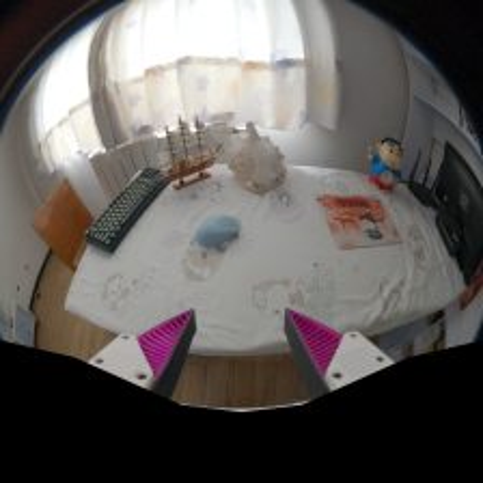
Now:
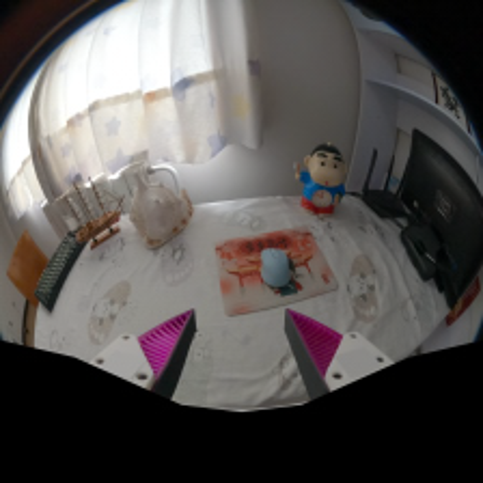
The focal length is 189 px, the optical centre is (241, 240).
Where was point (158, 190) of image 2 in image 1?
[269, 142]
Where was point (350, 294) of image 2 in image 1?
[410, 248]
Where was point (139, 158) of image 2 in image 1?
[221, 118]
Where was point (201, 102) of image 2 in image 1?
[299, 82]
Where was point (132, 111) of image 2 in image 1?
[222, 74]
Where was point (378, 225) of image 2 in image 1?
[420, 208]
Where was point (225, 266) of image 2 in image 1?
[328, 212]
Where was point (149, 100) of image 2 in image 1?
[249, 68]
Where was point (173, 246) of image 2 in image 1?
[278, 193]
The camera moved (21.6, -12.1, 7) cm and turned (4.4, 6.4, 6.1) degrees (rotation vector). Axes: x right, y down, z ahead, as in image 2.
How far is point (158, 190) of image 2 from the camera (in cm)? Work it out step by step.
In image 1: (269, 142)
Lens distortion: too large to triangulate
Depth ≈ 45.2 cm
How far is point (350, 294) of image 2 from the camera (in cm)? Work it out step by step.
In image 1: (410, 248)
Lens distortion: too large to triangulate
Depth ≈ 37.2 cm
